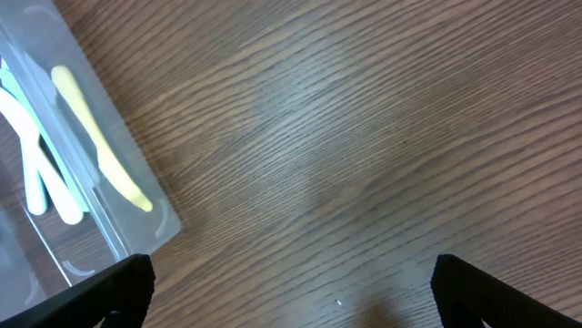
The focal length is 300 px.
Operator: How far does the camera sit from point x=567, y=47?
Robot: 22.8 cm.
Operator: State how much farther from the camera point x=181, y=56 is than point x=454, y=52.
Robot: 4.2 cm.
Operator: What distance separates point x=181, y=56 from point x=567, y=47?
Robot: 32.6 cm.
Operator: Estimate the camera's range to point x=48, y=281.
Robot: 33.5 cm.
